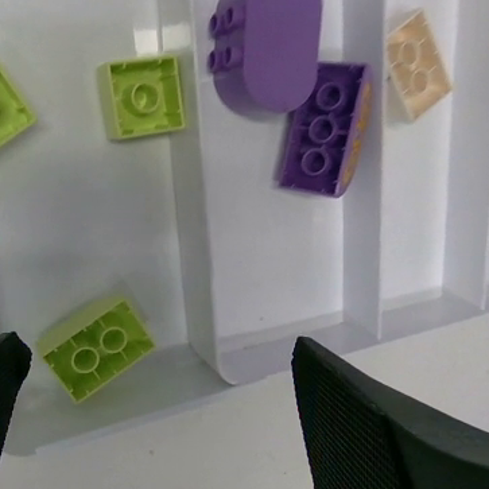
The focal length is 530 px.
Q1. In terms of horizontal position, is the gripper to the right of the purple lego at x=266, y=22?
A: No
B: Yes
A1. A

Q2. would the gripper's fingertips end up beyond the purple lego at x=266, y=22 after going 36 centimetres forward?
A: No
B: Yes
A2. B

